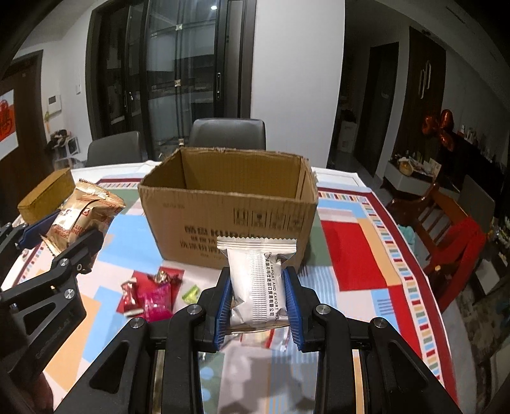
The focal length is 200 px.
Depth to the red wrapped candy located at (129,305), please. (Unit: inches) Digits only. 9
